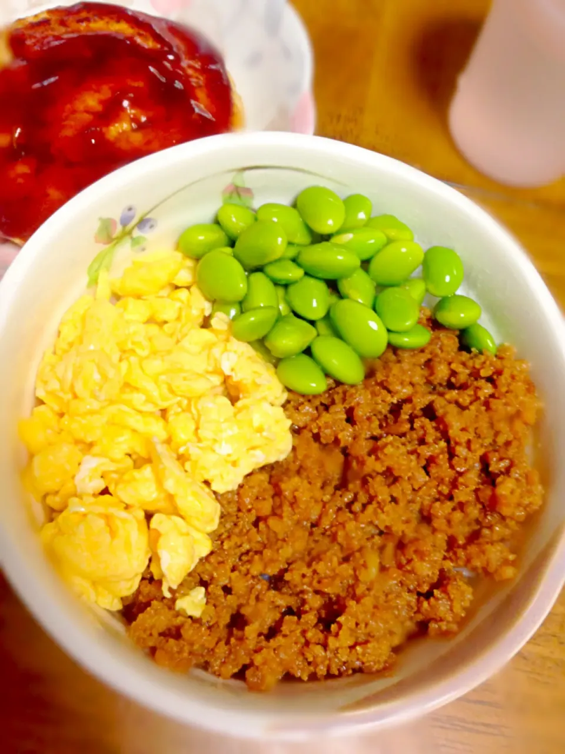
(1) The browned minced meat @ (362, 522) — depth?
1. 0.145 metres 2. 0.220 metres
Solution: 2
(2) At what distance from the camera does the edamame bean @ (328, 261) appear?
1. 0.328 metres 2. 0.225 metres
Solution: 2
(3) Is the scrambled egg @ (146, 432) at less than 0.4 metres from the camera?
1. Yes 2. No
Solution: 1
